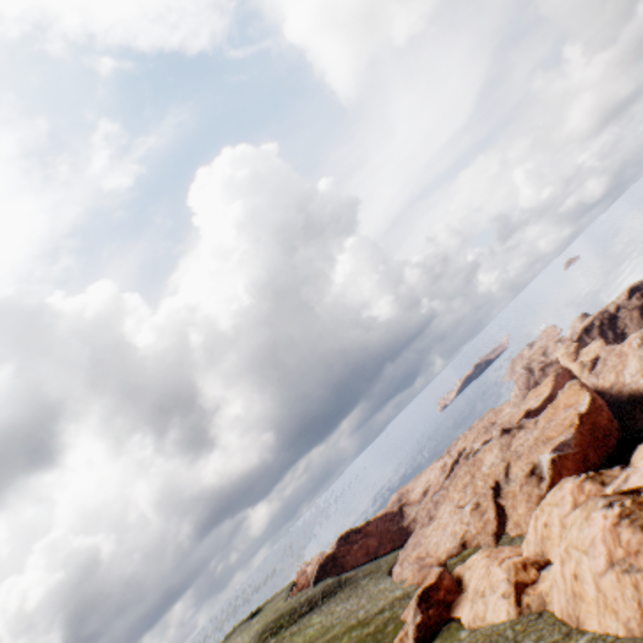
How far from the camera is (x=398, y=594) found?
73.5 metres

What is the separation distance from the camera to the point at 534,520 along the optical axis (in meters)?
56.9

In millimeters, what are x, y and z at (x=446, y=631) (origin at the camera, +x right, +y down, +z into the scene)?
(11115, 27469, 54854)

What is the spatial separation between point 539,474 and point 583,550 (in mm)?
33495

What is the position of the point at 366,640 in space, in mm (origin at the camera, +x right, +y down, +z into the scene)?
(4481, 32119, 62181)

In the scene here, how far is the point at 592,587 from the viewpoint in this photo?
38840mm

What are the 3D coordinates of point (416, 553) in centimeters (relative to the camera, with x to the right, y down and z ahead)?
(1318, 3212, 8453)

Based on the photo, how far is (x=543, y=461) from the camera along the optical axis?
72911 millimetres

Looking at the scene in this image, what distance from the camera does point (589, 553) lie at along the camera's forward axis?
39188 mm

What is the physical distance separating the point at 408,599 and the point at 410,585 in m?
5.21

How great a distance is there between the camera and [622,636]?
35.6m

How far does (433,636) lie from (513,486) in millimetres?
29053

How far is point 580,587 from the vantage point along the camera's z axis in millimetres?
40024

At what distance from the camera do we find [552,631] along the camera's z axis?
1620 inches

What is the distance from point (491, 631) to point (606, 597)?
12.3 metres

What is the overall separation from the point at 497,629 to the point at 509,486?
34812mm

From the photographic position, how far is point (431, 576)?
218 feet

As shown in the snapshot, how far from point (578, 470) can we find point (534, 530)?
63.7ft
